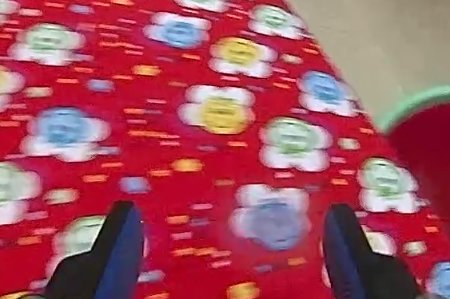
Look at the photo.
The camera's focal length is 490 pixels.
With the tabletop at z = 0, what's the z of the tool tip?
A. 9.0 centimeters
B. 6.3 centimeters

A

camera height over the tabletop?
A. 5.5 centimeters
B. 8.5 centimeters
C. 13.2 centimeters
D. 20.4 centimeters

D

